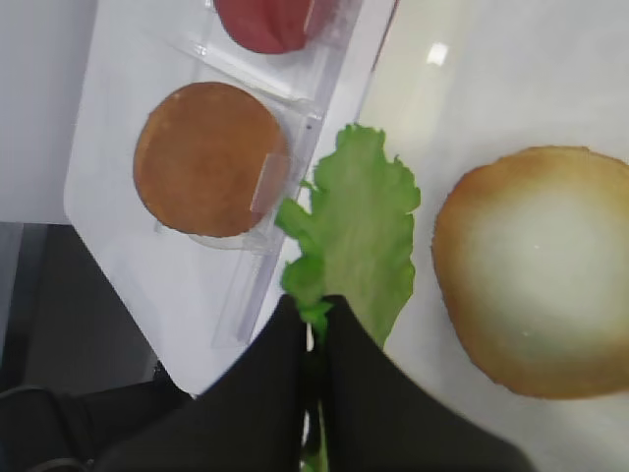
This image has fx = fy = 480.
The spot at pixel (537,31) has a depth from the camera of 8.1 inches.
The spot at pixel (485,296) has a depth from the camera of 7.9 inches.
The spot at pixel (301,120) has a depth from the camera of 12.4 inches.
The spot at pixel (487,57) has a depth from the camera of 8.8 inches.
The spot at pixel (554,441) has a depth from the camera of 7.7 inches.
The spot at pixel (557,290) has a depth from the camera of 7.1 inches.
